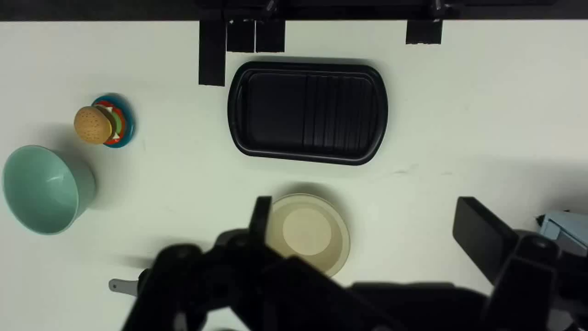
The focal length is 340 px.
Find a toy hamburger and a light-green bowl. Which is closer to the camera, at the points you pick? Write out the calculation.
Toy hamburger: pixel (93, 125), depth ≈ 59.3 cm
Light-green bowl: pixel (43, 191), depth ≈ 67.1 cm
Compare the depths: 59.3 < 67.1
Closer: toy hamburger
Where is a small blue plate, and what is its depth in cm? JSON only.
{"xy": [130, 122], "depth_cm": 63.2}
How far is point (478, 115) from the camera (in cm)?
50.7
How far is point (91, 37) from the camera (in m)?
0.619
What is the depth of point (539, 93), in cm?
48.4
